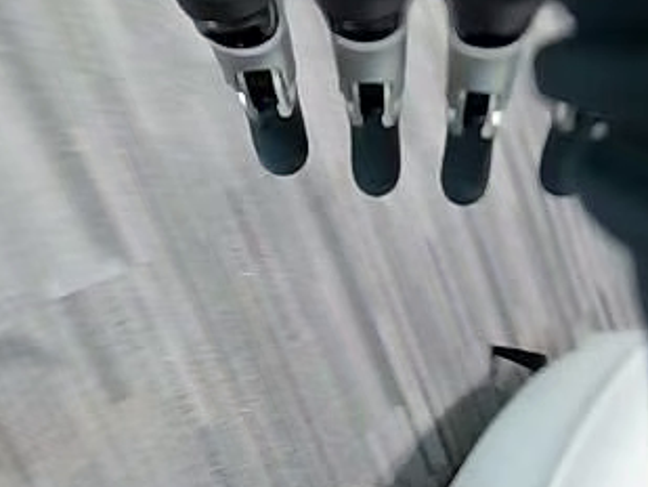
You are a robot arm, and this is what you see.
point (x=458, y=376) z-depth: 99.5 cm.
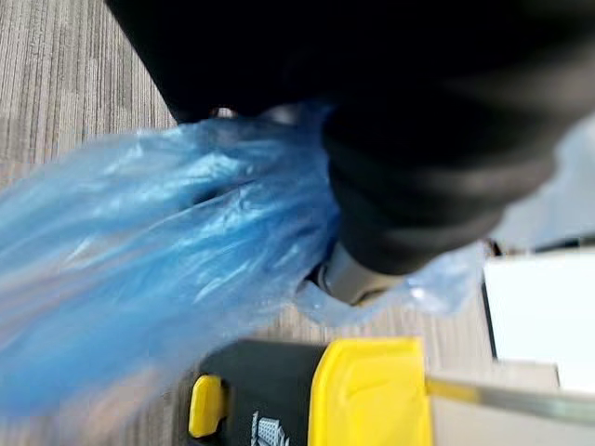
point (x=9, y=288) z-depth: 8.9 cm.
